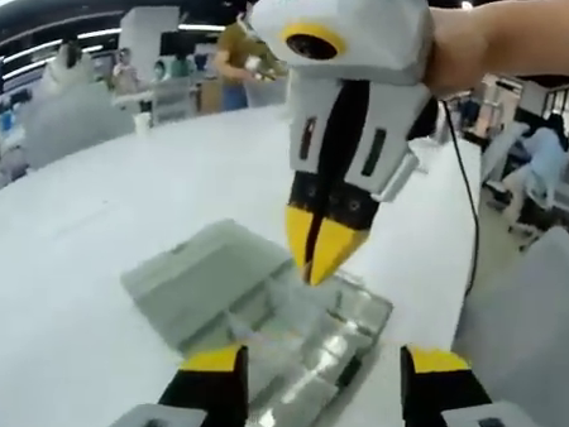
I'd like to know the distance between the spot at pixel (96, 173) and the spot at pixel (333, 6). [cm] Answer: roughly 75.1cm
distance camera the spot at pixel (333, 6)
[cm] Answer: 7.4cm.
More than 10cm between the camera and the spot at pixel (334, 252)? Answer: Yes
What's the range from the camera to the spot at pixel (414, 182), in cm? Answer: 62.8cm from the camera.
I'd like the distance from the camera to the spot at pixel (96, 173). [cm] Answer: Approximately 60.1cm.
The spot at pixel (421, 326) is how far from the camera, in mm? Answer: Somewhere near 258mm.
